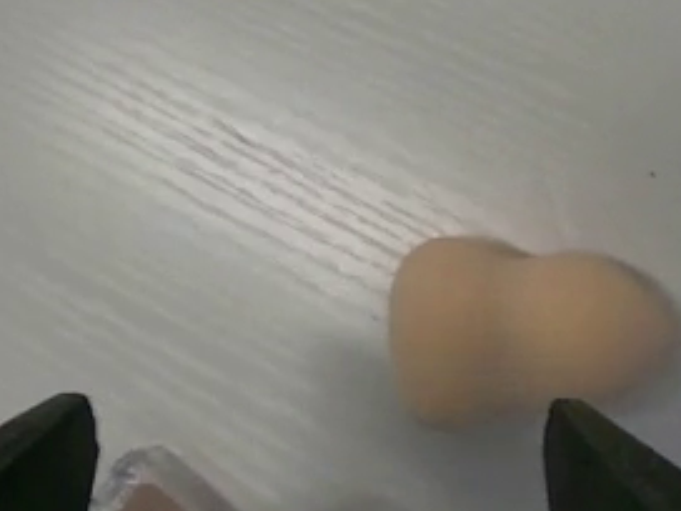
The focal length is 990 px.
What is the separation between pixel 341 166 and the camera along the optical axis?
0.224m

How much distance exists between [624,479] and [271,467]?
13.4 cm

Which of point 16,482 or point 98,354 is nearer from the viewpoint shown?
point 16,482

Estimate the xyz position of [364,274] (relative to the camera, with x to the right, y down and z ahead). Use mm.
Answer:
(5, 4, 223)

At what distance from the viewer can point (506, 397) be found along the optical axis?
0.690ft

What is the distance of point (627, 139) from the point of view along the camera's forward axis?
0.209 meters

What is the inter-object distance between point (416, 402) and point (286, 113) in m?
0.072

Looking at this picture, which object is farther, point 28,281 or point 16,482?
point 28,281

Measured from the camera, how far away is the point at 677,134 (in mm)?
206

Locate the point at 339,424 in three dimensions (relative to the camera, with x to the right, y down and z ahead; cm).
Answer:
(0.0, 3.9, 22.5)

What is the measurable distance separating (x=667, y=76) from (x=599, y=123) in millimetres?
17

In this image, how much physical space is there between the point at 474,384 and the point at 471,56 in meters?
0.071

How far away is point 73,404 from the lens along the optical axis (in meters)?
0.143

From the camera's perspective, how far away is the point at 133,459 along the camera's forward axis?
0.233m

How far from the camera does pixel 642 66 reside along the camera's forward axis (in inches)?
8.19

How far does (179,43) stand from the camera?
233 millimetres

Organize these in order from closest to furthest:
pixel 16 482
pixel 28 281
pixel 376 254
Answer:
pixel 16 482 < pixel 376 254 < pixel 28 281

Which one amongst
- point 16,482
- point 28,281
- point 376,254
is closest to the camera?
point 16,482

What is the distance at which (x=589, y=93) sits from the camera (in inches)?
8.29

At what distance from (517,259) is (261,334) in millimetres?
62

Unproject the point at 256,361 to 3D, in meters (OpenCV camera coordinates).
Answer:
(-0.020, 0.025, 0.229)

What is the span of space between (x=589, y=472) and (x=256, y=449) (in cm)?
12.1
